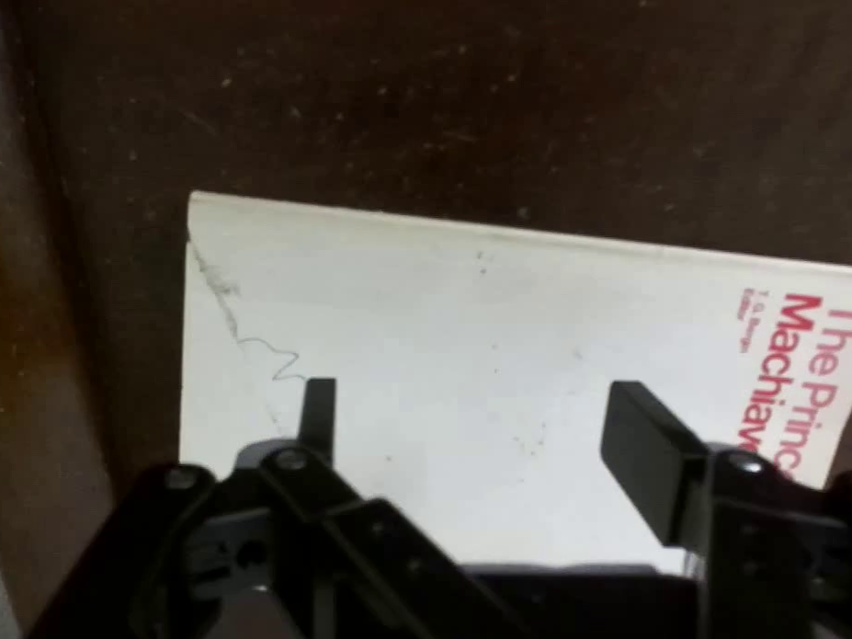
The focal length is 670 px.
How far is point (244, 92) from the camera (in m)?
0.180
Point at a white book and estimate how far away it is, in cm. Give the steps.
Location: (472, 325)
Opposite edges: (184, 360), (839, 435)
Size in the image = √((839 - 184)² + (435 - 360)²) = 659 px
True size ≈ 19.4 cm
Distance from the camera = focal length × true size / size in the image = 670 × 19.4 / 659 = 19.7 cm
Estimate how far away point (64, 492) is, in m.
0.200
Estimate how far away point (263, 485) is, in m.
0.118
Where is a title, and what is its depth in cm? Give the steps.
Location: (795, 389)
Opposite edges: (760, 363), (837, 392)
Size in the image = √((837 - 760)² + (392 - 363)²) = 82 px
True size ≈ 2.4 cm
Distance from the camera = focal length × true size / size in the image = 670 × 2.4 / 82 = 19.6 cm
